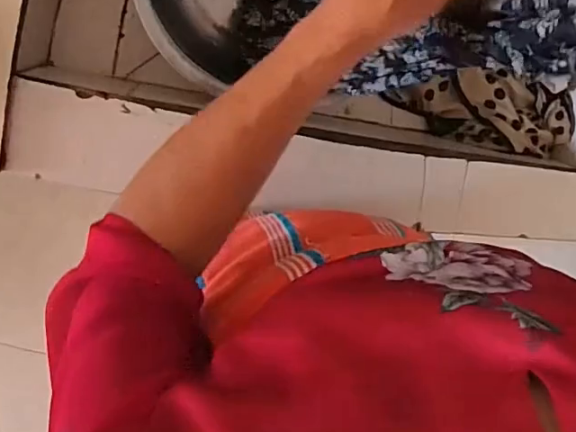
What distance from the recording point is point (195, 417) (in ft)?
0.687

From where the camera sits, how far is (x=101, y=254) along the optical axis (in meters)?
0.303

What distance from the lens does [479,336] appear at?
225 millimetres

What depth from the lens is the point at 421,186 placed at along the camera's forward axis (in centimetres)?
60.8

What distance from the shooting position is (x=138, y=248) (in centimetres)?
30.2

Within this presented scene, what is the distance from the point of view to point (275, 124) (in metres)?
0.319

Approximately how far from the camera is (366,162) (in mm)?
597

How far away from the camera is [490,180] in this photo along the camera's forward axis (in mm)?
621

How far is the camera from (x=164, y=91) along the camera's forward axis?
63.5 centimetres
